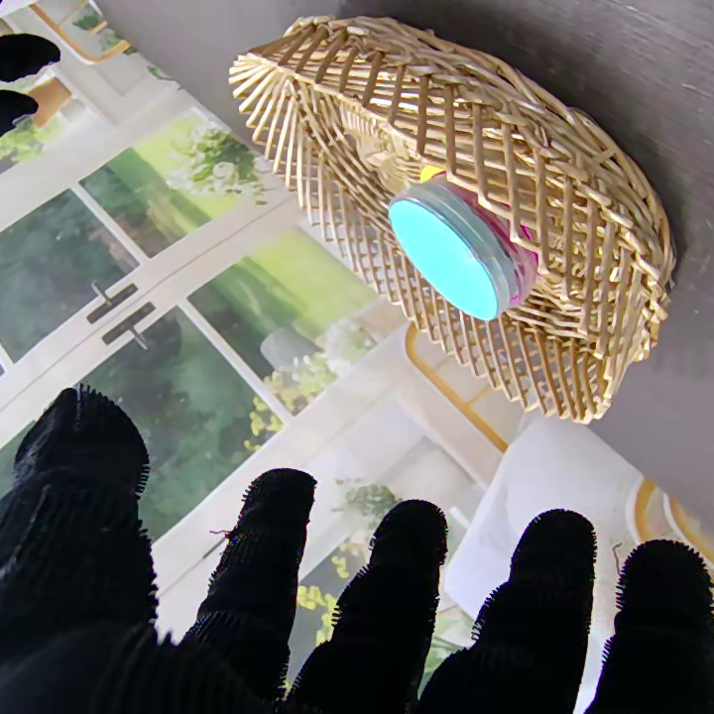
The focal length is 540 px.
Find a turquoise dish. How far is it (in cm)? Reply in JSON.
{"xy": [447, 257], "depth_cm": 29.9}
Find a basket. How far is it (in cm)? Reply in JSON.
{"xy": [563, 209], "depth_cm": 21.6}
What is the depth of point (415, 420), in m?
0.573
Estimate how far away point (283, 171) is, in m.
0.429
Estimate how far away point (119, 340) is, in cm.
67.7
